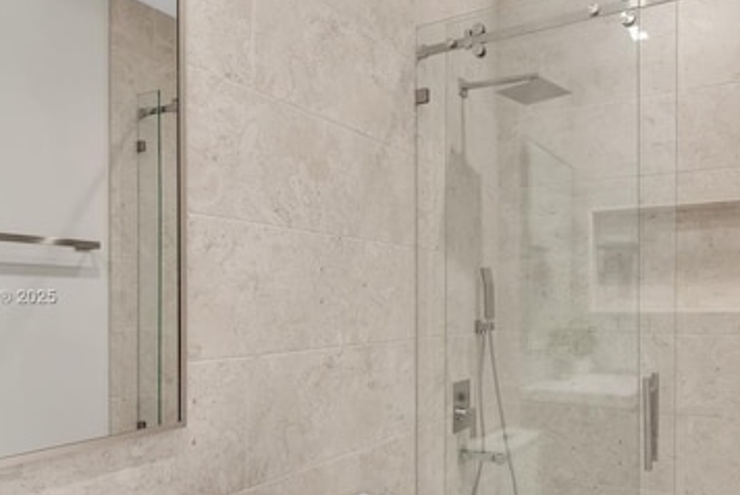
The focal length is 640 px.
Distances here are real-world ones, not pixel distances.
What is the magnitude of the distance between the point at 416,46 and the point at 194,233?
1.18m

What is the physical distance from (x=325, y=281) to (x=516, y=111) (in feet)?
2.67

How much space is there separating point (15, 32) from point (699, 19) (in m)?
2.24

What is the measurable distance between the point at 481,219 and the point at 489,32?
59 cm

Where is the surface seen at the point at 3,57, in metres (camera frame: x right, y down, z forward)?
(-0.56, -0.29, 1.12)

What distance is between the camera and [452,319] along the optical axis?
211cm

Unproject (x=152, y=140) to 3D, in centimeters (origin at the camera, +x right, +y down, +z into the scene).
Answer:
(-41, -20, 132)

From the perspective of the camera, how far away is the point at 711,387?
2204 millimetres

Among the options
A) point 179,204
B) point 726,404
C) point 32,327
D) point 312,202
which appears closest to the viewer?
point 32,327

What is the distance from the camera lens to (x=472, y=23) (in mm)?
2095

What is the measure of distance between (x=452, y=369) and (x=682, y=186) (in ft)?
3.74

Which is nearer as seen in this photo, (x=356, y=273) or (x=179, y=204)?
(x=179, y=204)

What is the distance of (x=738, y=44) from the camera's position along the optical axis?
88.9 inches

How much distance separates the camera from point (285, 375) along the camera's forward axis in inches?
62.6

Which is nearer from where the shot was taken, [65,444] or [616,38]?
[65,444]

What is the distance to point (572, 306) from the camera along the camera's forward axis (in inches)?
72.6

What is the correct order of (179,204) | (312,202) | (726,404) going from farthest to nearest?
1. (726,404)
2. (312,202)
3. (179,204)

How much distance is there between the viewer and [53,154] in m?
1.17

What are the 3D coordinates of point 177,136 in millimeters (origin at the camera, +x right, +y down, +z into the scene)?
(-371, -215, 1351)

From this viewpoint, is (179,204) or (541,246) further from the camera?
(541,246)

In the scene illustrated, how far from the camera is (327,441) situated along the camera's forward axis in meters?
1.72

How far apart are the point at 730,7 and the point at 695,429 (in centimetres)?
158

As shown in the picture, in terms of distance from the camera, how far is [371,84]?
199cm
